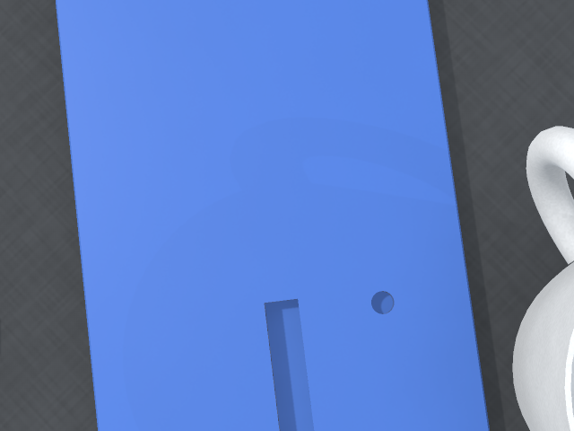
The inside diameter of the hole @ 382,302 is 7mm.
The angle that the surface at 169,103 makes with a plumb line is 90°.
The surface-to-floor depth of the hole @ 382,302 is 4mm.
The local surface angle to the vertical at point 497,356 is 90°.
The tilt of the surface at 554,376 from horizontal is 89°.
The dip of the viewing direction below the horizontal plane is 84°.
